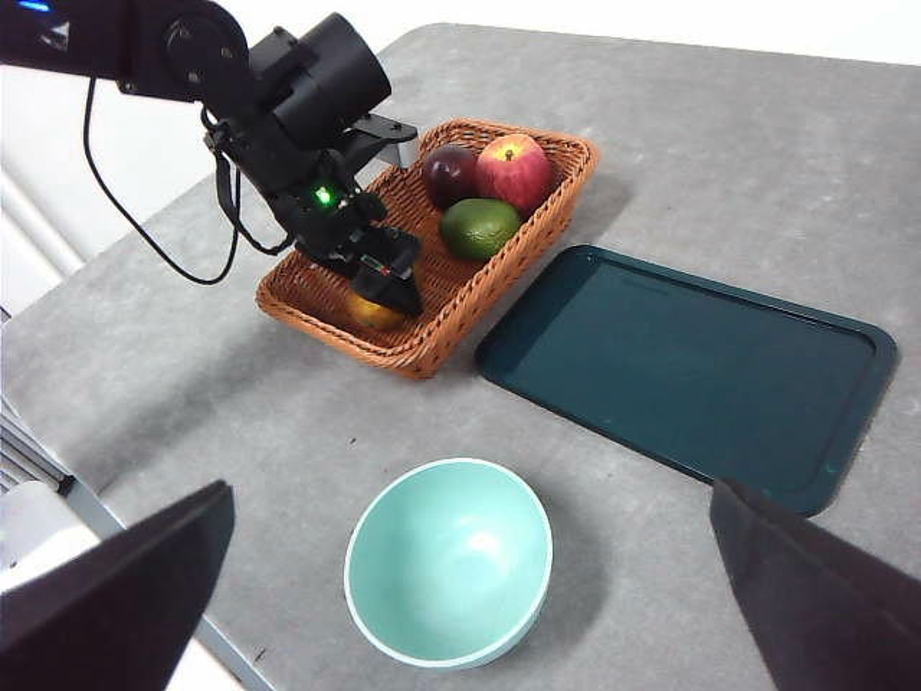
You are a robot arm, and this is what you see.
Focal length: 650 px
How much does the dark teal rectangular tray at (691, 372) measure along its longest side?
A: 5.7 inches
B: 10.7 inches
B
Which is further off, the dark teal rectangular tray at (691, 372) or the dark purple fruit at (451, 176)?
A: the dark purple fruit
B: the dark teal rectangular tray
A
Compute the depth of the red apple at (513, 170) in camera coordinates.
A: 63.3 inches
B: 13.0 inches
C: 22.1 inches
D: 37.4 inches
C
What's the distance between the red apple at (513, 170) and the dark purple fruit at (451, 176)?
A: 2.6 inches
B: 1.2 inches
A
